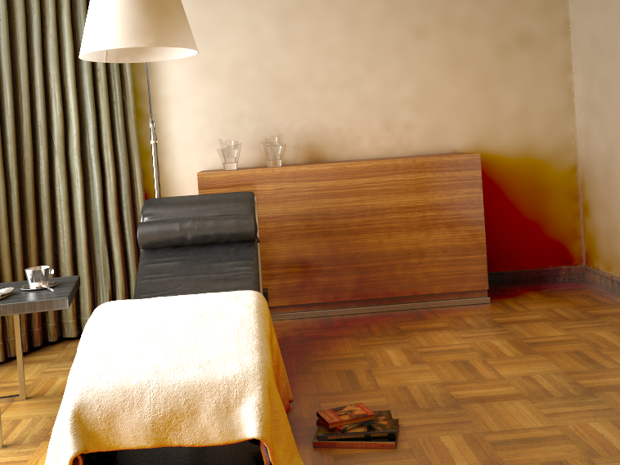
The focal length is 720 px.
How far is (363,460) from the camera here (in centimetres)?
241

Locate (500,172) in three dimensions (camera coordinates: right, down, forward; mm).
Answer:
(1251, -399, 4744)

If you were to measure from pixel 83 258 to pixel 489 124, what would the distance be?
2.67 meters

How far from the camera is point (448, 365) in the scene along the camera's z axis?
10.8 ft

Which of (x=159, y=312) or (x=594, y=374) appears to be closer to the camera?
(x=159, y=312)

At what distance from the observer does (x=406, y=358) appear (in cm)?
344

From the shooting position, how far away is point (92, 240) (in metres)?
4.19

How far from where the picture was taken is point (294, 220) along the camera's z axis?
13.9ft

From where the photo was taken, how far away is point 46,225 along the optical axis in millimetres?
3983

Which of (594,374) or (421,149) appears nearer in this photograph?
(594,374)

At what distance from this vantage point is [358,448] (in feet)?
8.22

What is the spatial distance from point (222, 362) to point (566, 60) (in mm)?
3476

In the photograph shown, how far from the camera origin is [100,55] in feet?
9.24

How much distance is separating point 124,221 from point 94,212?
0.20m

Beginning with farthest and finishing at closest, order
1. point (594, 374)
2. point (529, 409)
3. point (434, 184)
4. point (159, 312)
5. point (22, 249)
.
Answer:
point (434, 184)
point (22, 249)
point (594, 374)
point (529, 409)
point (159, 312)

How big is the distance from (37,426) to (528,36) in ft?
12.0

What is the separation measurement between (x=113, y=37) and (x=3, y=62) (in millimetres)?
1517

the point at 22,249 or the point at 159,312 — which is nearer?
the point at 159,312

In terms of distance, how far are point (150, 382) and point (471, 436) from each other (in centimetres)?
111

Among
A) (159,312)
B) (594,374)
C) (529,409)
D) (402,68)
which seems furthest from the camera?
(402,68)

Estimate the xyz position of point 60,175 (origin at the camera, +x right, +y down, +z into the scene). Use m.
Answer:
(-1.40, -0.32, 4.01)

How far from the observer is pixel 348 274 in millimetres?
4299

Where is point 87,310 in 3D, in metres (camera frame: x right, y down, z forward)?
(-1.27, 0.44, 4.15)
